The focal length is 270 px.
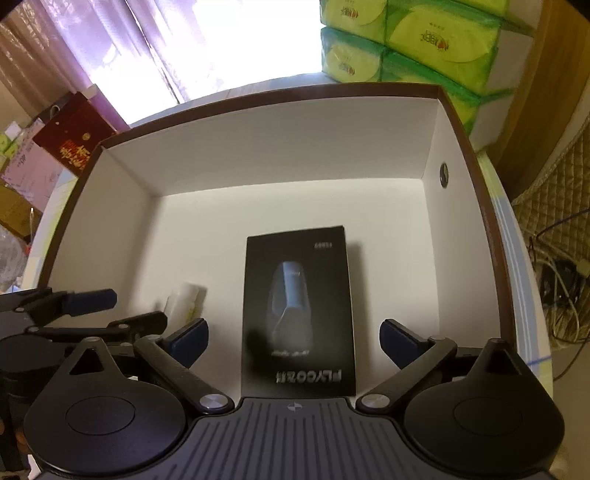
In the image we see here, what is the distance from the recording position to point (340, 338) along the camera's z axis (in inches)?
6.91

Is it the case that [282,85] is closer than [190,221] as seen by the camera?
No

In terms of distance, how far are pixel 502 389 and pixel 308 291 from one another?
149mm

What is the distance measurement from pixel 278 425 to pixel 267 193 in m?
0.263

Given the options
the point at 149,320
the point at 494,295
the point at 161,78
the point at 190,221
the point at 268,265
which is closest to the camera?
the point at 494,295

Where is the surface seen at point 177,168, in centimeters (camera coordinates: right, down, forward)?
(-12.9, -9.6, 27.4)

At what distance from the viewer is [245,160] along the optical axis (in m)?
0.260

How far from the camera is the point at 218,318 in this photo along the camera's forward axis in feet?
0.807

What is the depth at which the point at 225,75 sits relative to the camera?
109.3 centimetres

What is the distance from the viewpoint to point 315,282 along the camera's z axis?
0.638 ft

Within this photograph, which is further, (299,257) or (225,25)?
(225,25)

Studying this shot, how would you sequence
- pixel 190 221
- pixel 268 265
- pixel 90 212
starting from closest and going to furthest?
pixel 268 265, pixel 90 212, pixel 190 221

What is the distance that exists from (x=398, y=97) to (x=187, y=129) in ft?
0.598

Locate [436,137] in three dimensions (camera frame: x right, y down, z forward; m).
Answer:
(0.116, -0.096, 0.189)

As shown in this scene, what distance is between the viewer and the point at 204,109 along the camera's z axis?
203 mm

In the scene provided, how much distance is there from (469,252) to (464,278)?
0.019 metres

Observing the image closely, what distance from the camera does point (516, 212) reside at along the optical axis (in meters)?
0.546

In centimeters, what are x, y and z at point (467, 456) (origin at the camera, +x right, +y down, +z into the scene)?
(3.3, 3.8, 3.4)

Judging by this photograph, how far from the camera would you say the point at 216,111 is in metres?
0.203

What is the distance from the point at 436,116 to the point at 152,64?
1341mm

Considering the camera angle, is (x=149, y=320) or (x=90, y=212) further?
(x=90, y=212)

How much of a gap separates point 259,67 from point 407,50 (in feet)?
3.677

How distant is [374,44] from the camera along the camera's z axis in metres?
0.245
